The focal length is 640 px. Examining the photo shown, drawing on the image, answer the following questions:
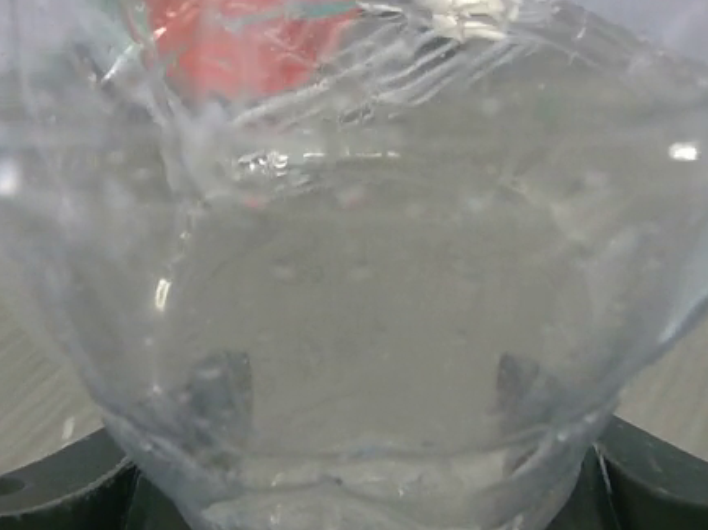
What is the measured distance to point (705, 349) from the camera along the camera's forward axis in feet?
1.517

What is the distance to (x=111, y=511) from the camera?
0.084 meters

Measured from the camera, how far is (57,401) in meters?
0.425

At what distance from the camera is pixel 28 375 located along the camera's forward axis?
43.6cm
